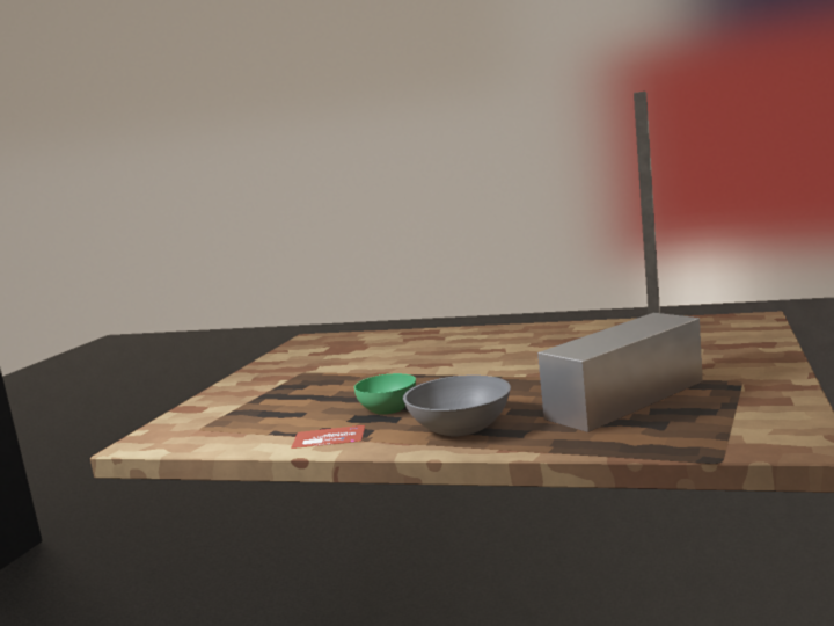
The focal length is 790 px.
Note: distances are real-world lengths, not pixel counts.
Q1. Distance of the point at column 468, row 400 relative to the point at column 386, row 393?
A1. 11 cm

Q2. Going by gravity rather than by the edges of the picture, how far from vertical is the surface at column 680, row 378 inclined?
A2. 0°

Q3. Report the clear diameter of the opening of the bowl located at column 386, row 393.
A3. 8 cm

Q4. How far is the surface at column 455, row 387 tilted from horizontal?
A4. 67°

